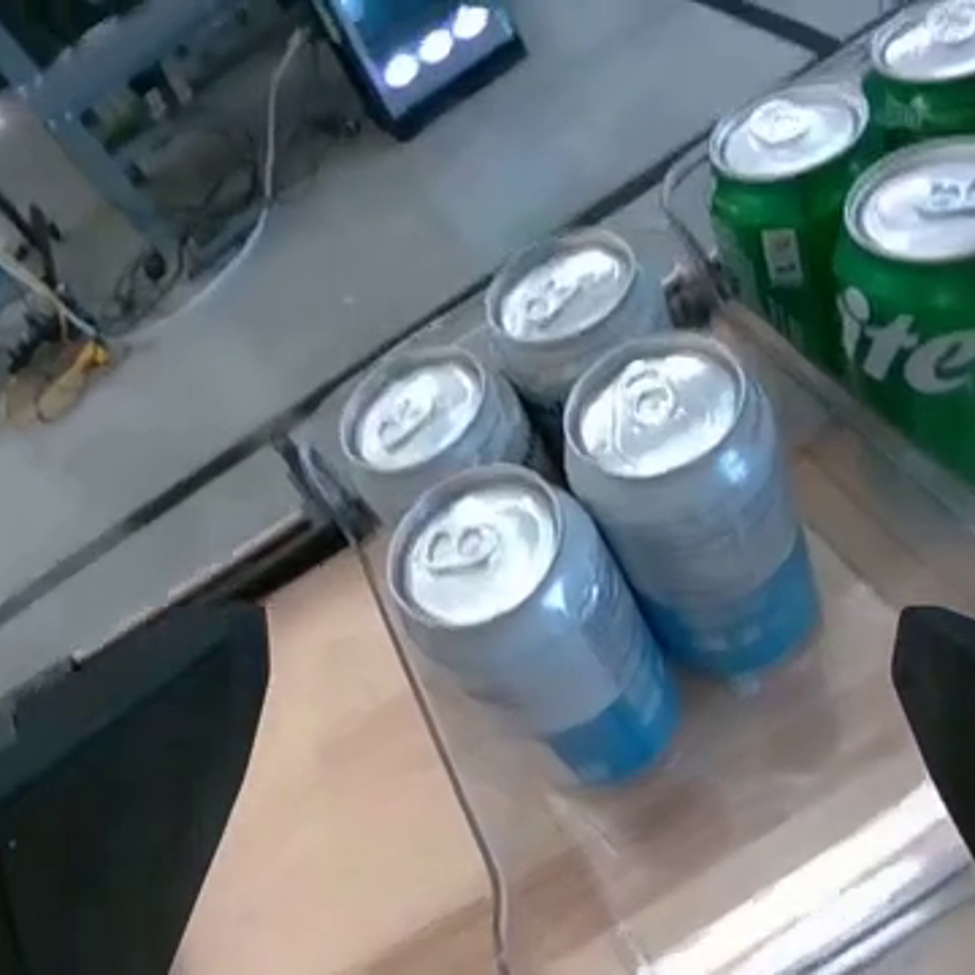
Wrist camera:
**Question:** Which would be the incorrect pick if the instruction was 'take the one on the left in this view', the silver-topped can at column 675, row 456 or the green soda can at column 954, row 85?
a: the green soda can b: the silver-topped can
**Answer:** a

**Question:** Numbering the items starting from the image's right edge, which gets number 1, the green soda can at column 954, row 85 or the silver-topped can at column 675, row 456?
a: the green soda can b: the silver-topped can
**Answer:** a

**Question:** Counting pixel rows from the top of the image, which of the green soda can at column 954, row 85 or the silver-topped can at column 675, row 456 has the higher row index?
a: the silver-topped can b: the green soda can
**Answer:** a

